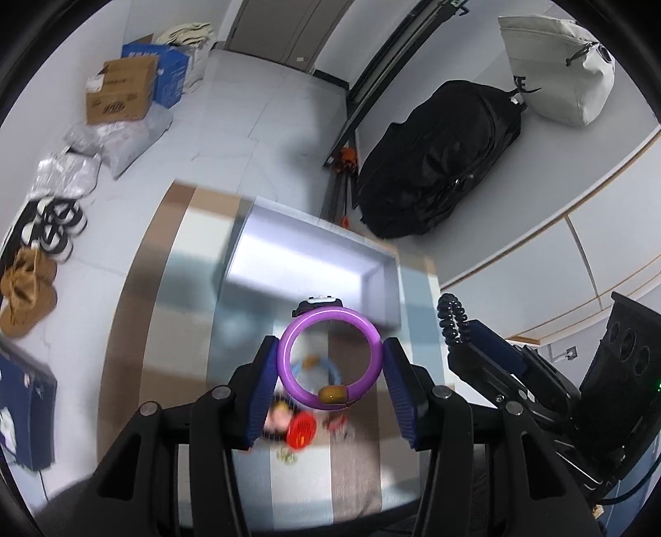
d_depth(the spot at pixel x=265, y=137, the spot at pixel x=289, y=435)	85 centimeters
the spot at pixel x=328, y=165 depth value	107 centimeters
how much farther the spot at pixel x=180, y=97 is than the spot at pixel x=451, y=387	55 centimeters
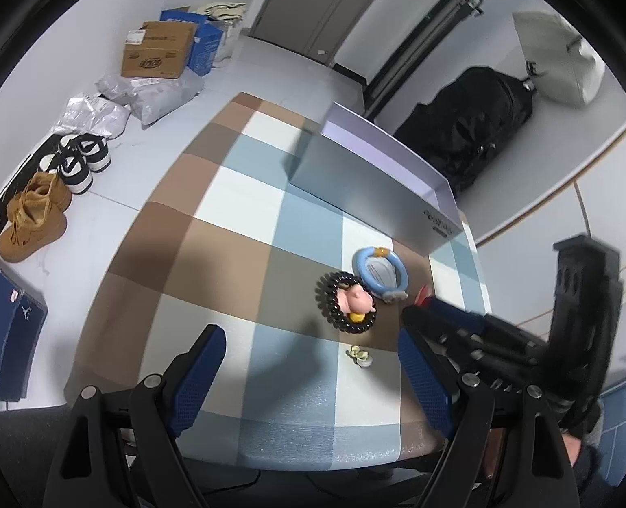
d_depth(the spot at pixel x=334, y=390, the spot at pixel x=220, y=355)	6 centimeters
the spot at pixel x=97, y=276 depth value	43 centimeters
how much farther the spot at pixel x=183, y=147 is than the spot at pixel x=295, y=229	52 centimeters
